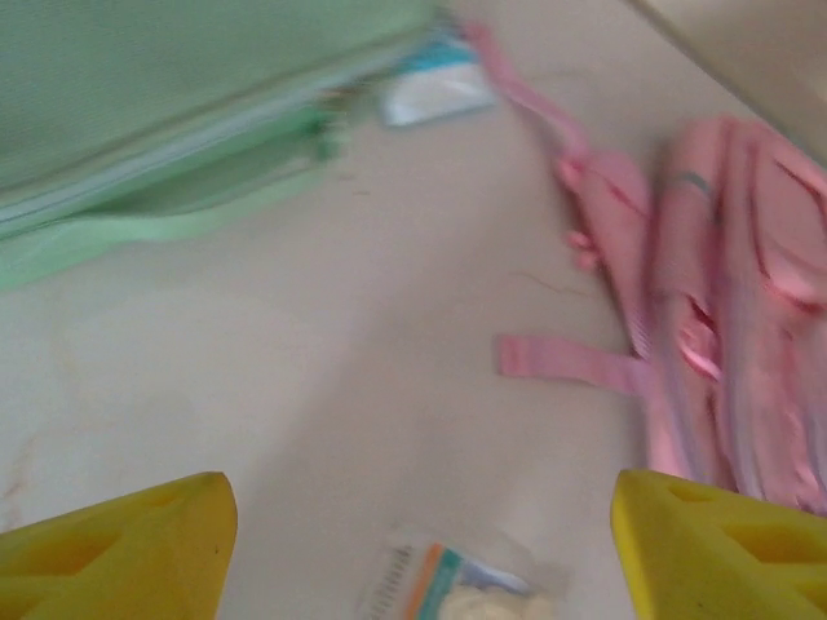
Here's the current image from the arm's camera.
**Is the student bag at 737,322 positioned right of where the gripper is? Answer in JSON.**
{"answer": true}

**which direction does the student bag at 737,322 need to be dragged to reach the snack packet at 452,587, right or left? Answer in JSON.**
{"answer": "left"}

**Which vertical direction in the image should the gripper move in to line up with the snack packet at 452,587? Answer in JSON.**
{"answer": "down"}

**To drag the student bag at 737,322 across to the snack packet at 452,587, does it go up or down in the image? Answer in JSON.**
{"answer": "down"}

